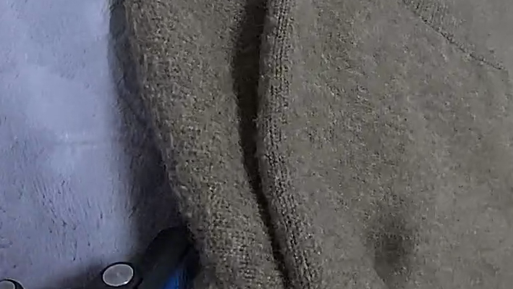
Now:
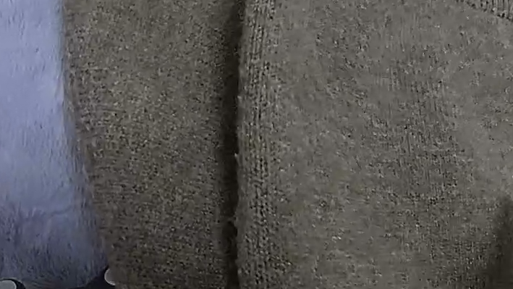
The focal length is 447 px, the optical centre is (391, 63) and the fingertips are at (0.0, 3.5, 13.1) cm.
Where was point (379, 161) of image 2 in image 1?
[359, 118]
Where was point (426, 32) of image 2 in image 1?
[392, 33]
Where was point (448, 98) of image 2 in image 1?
[404, 88]
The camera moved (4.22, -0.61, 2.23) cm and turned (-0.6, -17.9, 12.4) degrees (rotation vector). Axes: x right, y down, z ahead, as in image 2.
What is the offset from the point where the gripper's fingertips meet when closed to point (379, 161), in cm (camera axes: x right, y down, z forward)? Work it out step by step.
In image 1: (359, 118)
Lens distortion: small
Without the rotation = (359, 118) rotated by (0.6, 17.9, -12.4) degrees = (512, 105)
Disparity in x = 512 - 379 = 133 px
Pixels from centre = 512 - 391 = 121 px
Depth = (focal length * move right - pixels from centre * move ahead) / disparity = (447 * 4.22 - 121 * 2.23) / 133 = (1886.34 - 269.83) / 133 = 1616.51 / 133 = 12.2 cm
Right of the camera = (x - centre x) * depth / focal length = (379 - 391) * 12.2 / 447 = -0.3 cm
Down from the camera = (y - centre y) * depth / focal length = (161 - 63) * 12.2 / 447 = 2.7 cm
From the fingertips = (right, down, depth) - fingertips = (-0.3, 2.7, 12.2) - (0.0, 3.5, 13.1) = (-0.3, -0.8, -0.9) cm
Between the fingers? yes
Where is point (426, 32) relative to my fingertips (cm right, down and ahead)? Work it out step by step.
In image 1: (392, 33)
Lens distortion: small
Without the rotation = (392, 33) rotated by (0.6, 17.9, -12.4) degrees = (528, 12)
Disparity in x = 528 - 426 = 102 px
Pixels from centre = 528 - 391 = 137 px
Depth = (focal length * move right - pixels from centre * move ahead) / disparity = (447 * 4.22 - 137 * 2.23) / 102 = (1886.34 - 305.51) / 102 = 1580.83 / 102 = 15.5 cm
Right of the camera = (x - centre x) * depth / focal length = (426 - 391) * 15.5 / 447 = 1.2 cm
Down from the camera = (y - centre y) * depth / focal length = (32 - 63) * 15.5 / 447 = -1.1 cm
From the fingertips = (right, down, depth) - fingertips = (1.2, -1.1, 15.5) - (0.0, 3.5, 13.1) = (1.2, -4.6, 2.4) cm
Between the fingers? no
